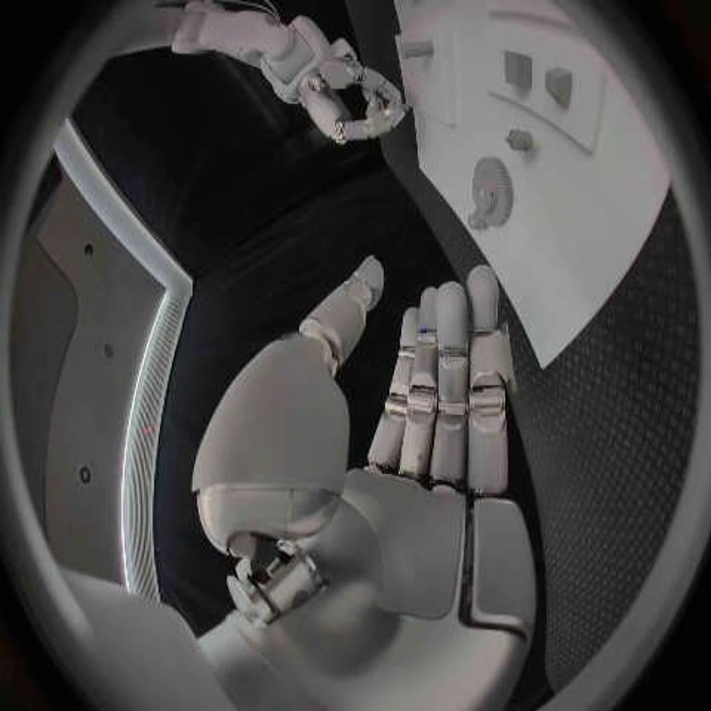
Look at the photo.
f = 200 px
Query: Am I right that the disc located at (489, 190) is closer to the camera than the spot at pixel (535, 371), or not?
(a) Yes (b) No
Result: (a) Yes
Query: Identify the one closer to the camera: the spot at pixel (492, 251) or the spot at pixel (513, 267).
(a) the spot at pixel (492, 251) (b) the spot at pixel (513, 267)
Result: (b) the spot at pixel (513, 267)
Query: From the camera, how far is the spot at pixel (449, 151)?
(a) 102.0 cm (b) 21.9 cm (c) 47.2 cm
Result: (b) 21.9 cm
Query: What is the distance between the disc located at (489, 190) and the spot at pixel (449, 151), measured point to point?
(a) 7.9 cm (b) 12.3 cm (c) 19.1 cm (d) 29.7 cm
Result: (b) 12.3 cm
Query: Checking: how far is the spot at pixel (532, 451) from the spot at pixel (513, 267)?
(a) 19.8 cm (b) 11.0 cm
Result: (a) 19.8 cm
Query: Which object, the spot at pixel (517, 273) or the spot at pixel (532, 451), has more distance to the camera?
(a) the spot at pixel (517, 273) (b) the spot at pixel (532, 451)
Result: (b) the spot at pixel (532, 451)
